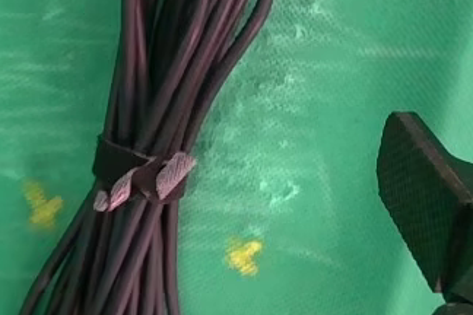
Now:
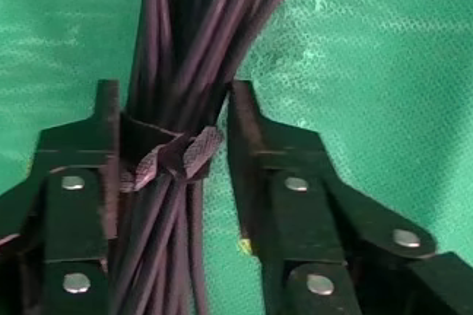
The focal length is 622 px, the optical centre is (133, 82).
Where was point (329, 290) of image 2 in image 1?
on the gripper
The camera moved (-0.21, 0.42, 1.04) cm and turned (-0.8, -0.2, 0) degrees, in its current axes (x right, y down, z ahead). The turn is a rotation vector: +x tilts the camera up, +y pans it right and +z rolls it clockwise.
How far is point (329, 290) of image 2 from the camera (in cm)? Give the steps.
In image 1: it moves with the camera, so can't triangulate
Depth ≈ 9.1 cm
